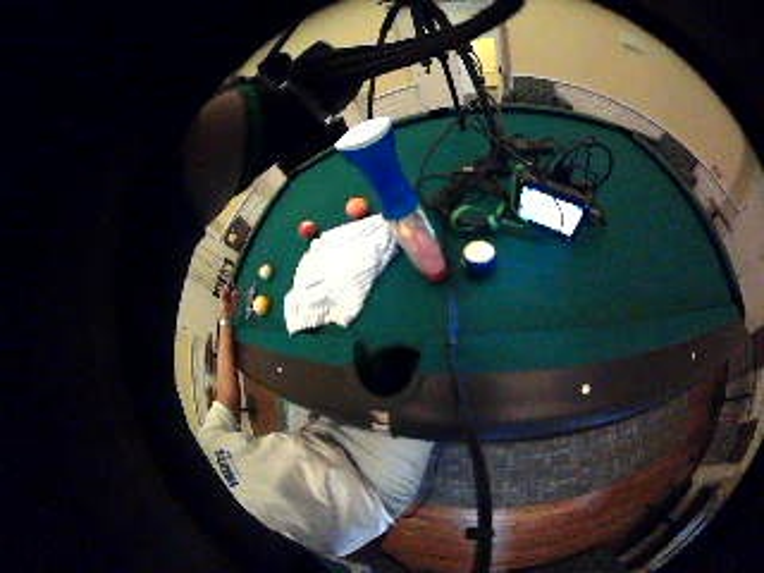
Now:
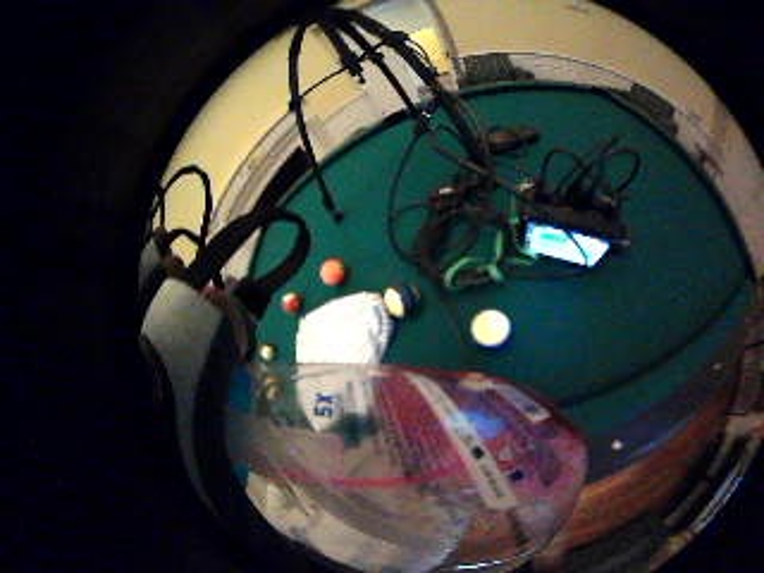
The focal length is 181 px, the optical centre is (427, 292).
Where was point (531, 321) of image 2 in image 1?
[513, 263]
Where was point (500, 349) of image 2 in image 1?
[483, 273]
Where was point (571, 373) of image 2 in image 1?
[544, 312]
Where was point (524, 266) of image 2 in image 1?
[517, 228]
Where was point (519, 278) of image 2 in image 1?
[511, 234]
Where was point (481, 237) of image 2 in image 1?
[487, 201]
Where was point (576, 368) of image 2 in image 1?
[548, 309]
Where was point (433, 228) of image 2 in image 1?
[451, 190]
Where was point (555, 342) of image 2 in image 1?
[531, 283]
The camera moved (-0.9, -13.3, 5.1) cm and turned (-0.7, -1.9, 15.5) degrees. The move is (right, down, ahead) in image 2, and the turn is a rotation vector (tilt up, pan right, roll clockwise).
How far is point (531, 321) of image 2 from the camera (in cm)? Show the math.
Same point in image 1: (513, 263)
Lens distortion: too large to triangulate
Depth ≈ 23.5 cm
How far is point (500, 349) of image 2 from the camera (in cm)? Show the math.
Same point in image 1: (483, 273)
Lens distortion: small
Without the rotation = (483, 273) rotated by (0.7, 1.9, -15.5) degrees = (482, 255)
Parallax in y = 255 − 349 = -94 px
Pixels from centre = 255 − 292 = -37 px
Depth = (focal length × move down − pixels from centre × move ahead) ÷ parallax = (181 × (-13.3) − (-37) × 5.1) ÷ (-94) = (-2407.3 − (-188.7)) ÷ (-94) = -2218.6 ÷ (-94) = 23.6 cm
